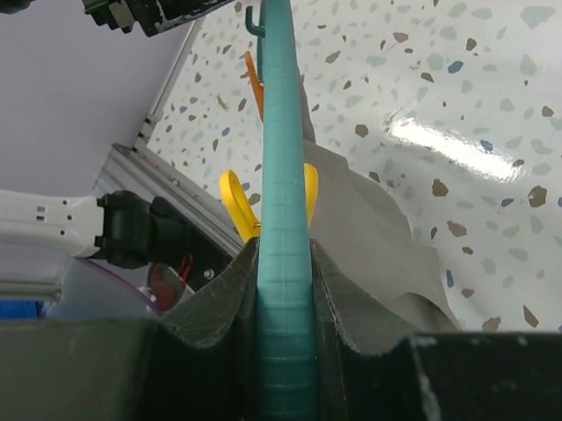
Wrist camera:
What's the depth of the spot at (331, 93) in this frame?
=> I'd estimate 0.529 m.
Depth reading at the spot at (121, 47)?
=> The spot at (121, 47) sits about 0.738 m away.
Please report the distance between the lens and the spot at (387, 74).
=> The spot at (387, 74) sits about 0.484 m away.
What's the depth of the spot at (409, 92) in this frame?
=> Close to 0.463 m.
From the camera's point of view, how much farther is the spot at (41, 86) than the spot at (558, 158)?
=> The spot at (41, 86) sits 0.322 m further back.
